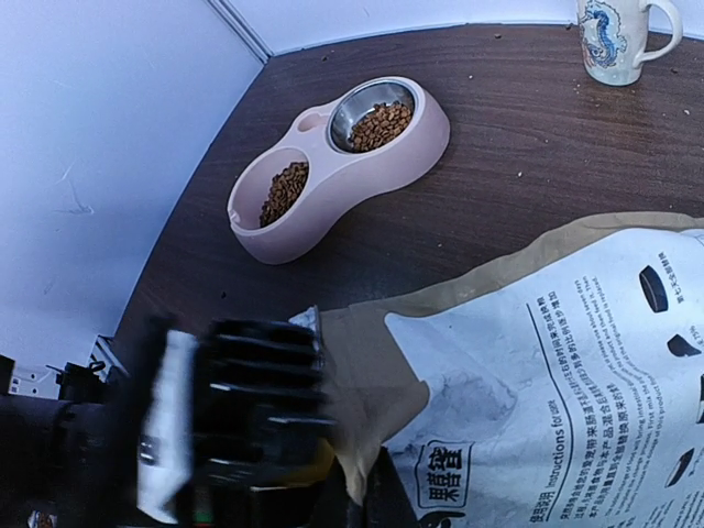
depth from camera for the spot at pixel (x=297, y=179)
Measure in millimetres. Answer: That's 450 millimetres.
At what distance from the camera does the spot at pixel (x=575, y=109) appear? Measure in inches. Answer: The spot at pixel (x=575, y=109) sits about 13.7 inches away.
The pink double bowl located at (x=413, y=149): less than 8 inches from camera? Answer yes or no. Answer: no
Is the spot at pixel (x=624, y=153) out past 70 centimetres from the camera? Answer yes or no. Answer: no
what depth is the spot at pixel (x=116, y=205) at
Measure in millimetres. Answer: 600 millimetres or so.
